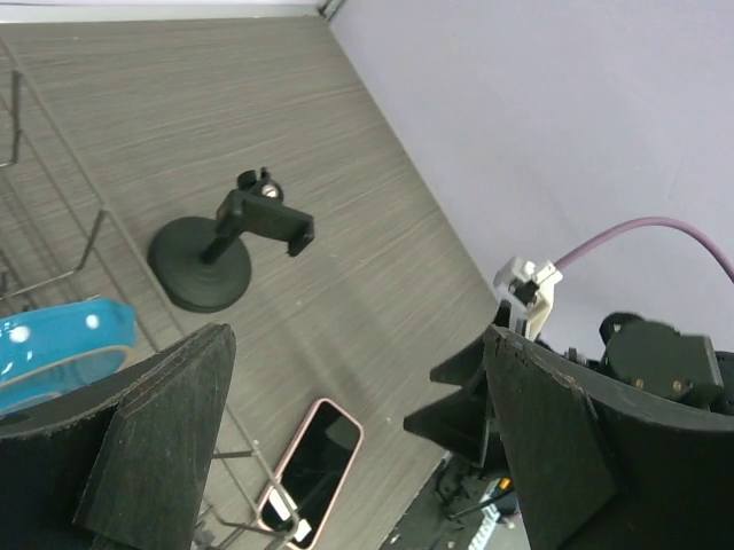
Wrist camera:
The rack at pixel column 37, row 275: left or right of the hand? left
Is the small black disc-base phone stand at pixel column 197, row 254 found on the right side of the jaws from the camera's view? Write 1 for yes and 0 for no. 0
How far does the arm still need to advance before the fingertips are even with the small black disc-base phone stand? about 24.9 centimeters
